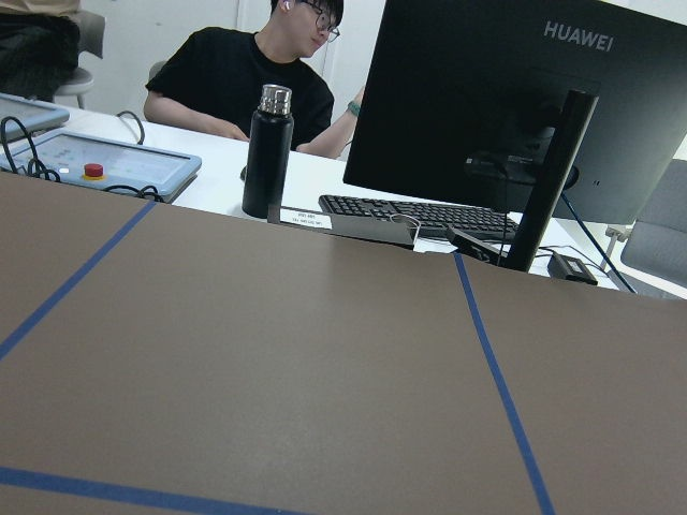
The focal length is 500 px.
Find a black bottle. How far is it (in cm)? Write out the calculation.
Position in the image: (273, 120)
Endpoints: (249, 149), (287, 154)
Span in pixels = √((287 - 249)² + (154 - 149)²) = 38 px
True span ≈ 6.5 cm
Depth = focal length × true span / span in pixels = 500 × 6.5 / 38 = 85.5 cm
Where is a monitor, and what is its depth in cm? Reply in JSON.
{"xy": [470, 81], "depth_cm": 67.4}
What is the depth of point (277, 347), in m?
0.429
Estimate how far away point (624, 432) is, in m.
0.424
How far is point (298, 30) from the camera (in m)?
1.336
